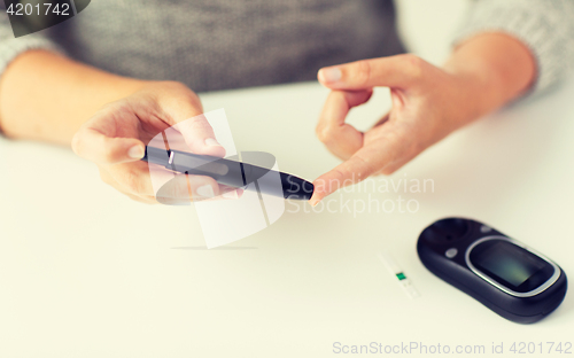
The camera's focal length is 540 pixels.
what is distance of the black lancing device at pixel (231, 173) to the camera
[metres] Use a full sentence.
In camera coordinates, the black lancing device at pixel (231, 173) has a depth of 0.302 metres.

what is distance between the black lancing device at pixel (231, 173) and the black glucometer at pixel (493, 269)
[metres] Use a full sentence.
A string stretched from the black lancing device at pixel (231, 173) to the black glucometer at pixel (493, 269) would measure 0.155 metres.

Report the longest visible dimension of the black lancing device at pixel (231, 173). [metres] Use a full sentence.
In real life, the black lancing device at pixel (231, 173) is about 0.095 metres long.

